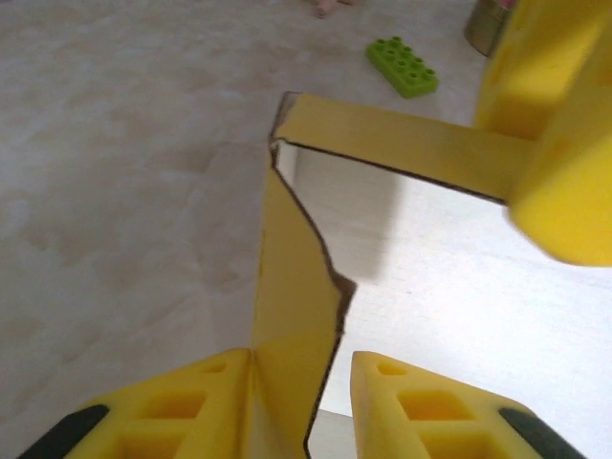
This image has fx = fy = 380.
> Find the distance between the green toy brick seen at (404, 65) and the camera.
I'd say 0.301 m.
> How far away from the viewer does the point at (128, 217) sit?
Depth: 0.211 m.
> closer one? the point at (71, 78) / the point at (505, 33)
the point at (505, 33)
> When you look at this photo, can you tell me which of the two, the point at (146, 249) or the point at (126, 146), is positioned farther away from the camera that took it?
My answer is the point at (126, 146).
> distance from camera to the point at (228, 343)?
Approximately 0.178 m.
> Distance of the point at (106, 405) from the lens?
Depth: 0.064 m.
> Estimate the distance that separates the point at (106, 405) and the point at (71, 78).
Roughly 0.285 m.
